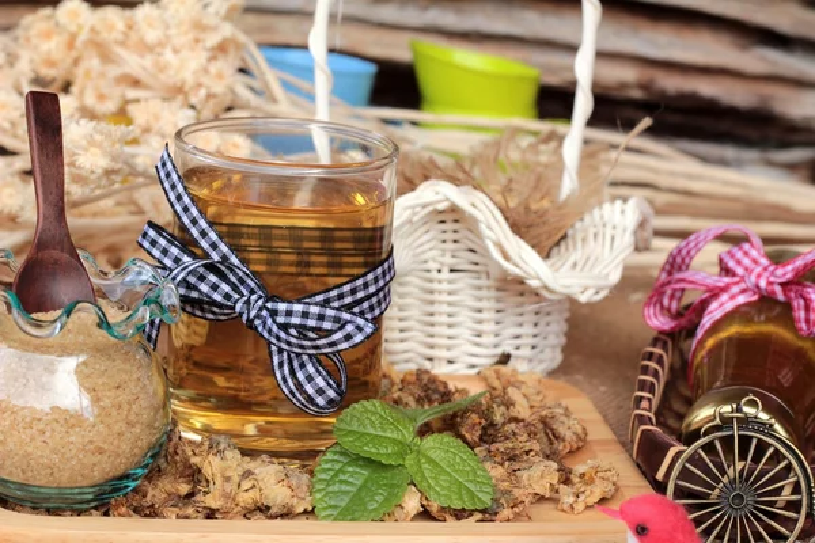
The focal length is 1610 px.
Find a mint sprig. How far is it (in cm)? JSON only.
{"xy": [395, 463], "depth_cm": 43.1}
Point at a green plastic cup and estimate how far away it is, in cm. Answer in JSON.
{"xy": [474, 83], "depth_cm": 71.0}
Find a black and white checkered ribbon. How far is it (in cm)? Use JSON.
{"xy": [264, 308], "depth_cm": 42.8}
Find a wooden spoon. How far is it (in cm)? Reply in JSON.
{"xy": [50, 235], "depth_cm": 41.9}
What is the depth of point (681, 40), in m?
0.863
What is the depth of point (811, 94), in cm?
87.9
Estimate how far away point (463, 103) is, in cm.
72.1
